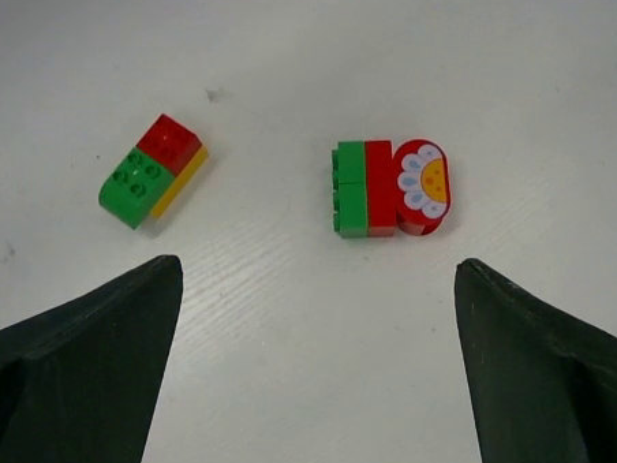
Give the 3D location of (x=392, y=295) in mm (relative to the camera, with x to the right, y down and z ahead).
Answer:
(60, 45, 378)

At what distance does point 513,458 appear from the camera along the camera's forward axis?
0.329 ft

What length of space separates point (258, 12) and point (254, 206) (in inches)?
6.72

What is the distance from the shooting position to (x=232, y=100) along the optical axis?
0.424 metres

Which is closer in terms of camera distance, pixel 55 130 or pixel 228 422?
pixel 228 422

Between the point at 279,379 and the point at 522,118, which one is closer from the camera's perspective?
the point at 279,379

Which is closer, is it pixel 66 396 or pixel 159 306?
pixel 66 396

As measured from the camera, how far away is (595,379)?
2.70 inches

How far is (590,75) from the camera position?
1.342 feet

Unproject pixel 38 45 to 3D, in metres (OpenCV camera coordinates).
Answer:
(-0.226, -0.156, 0.448)

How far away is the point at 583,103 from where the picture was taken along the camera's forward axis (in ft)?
1.324

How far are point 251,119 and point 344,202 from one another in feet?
0.364

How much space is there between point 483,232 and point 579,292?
78mm

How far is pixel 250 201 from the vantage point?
402 mm

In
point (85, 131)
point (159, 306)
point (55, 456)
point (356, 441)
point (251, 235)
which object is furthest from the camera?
point (85, 131)

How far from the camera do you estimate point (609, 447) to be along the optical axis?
65 millimetres

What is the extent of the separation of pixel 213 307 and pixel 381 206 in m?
0.138

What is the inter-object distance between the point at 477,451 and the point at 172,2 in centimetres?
42.1

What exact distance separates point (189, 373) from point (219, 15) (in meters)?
0.288

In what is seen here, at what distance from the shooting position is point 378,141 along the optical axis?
0.374 m

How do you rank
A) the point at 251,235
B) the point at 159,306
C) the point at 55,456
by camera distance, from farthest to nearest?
the point at 251,235 → the point at 159,306 → the point at 55,456

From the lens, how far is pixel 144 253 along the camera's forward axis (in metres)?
0.397

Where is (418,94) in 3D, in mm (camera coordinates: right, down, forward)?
(87, -108, 414)
